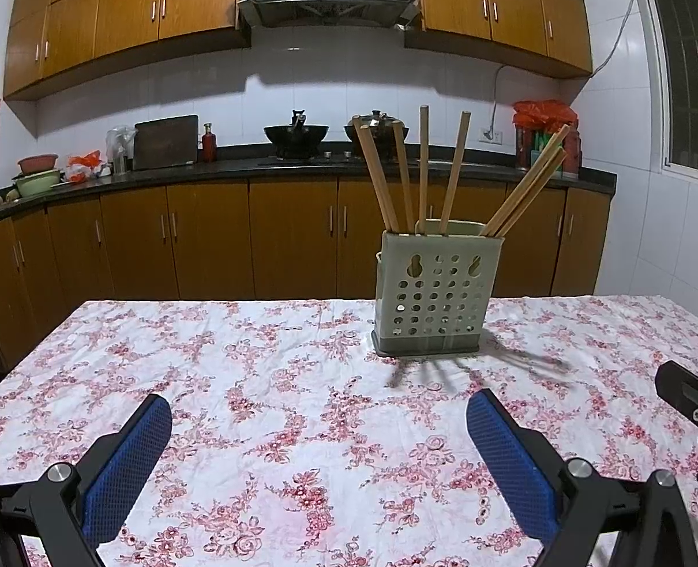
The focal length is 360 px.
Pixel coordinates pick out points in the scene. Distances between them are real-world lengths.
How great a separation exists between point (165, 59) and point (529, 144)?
224.8cm

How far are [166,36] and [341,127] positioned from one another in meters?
1.101

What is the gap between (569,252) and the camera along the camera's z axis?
1683 millimetres

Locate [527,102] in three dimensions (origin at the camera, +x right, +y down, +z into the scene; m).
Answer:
(1.165, -1.156, 1.864)

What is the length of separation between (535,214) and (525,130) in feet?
2.184

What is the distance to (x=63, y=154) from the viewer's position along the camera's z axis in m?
1.712

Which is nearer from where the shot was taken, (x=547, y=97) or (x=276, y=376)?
(x=276, y=376)

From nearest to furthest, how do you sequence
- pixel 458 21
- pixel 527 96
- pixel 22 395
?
pixel 22 395 → pixel 458 21 → pixel 527 96

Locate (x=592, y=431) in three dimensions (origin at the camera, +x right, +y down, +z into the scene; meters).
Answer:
(0.245, 0.142, 0.270)

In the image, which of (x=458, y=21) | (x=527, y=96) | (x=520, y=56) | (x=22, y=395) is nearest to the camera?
(x=22, y=395)

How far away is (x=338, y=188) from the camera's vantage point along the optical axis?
4.843ft

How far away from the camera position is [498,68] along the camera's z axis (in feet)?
5.980

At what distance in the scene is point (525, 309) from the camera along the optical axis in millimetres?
528

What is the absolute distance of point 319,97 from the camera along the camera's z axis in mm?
1824

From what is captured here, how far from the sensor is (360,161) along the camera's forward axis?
154.6 centimetres

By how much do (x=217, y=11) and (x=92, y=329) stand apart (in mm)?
1655

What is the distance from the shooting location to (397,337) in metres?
0.396

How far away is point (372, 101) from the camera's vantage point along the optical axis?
1.860 m

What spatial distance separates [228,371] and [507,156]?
2.219 metres

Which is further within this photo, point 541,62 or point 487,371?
point 541,62

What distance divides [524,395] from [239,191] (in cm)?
138.0

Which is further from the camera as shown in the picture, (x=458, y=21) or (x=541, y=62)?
(x=541, y=62)

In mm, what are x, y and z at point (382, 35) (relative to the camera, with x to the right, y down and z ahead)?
(228, -1451, 1715)
